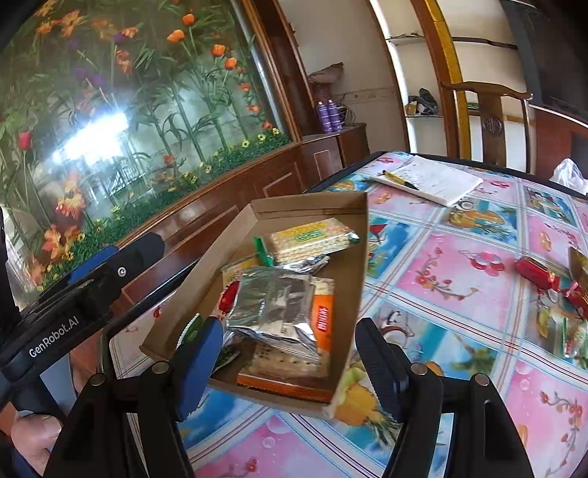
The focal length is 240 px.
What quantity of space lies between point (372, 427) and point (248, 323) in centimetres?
12.0

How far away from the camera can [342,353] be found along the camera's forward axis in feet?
0.53

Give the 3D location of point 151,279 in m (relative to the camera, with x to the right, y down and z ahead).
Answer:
(-0.623, 0.166, 0.887)

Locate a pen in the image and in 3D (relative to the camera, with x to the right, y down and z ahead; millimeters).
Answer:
[400,179], at (213, -122, 430)

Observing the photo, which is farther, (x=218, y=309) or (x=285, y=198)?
(x=285, y=198)

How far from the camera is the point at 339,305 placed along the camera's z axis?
8.28 inches

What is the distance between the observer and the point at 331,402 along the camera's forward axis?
0.12 m

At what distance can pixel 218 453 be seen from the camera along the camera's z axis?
12.1cm

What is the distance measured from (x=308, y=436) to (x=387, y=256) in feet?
0.71

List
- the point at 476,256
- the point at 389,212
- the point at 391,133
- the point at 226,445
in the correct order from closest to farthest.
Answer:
1. the point at 226,445
2. the point at 476,256
3. the point at 389,212
4. the point at 391,133

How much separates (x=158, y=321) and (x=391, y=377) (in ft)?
0.81

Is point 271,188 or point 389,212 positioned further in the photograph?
point 271,188

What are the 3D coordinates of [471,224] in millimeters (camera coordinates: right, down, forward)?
(259, -28, 273)

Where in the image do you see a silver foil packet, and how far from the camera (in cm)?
[277, 305], 16.6 cm

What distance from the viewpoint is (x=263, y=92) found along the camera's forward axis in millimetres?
1220

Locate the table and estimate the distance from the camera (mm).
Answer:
(445, 262), 232 mm

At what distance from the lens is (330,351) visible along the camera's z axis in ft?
0.53

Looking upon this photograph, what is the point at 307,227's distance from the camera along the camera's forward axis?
0.28m

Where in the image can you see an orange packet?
[325,316]

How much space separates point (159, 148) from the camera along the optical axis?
89.2cm

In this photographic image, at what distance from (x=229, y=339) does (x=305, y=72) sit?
5.420ft

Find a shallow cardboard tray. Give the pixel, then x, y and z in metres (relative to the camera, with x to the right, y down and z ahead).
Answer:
(353, 262), at (0.066, 0.026, 0.252)
